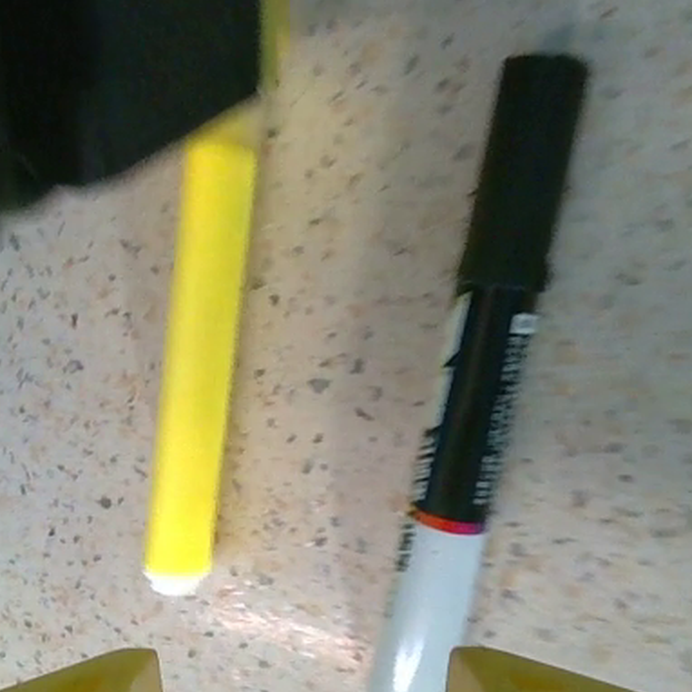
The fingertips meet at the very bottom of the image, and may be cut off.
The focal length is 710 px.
How far do the arm's fingertips sit from the yellow pen? Reply in plain English.
7.7 centimeters in a straight line.
Is the marker less than 2 centimeters from where the fingers end?
No.
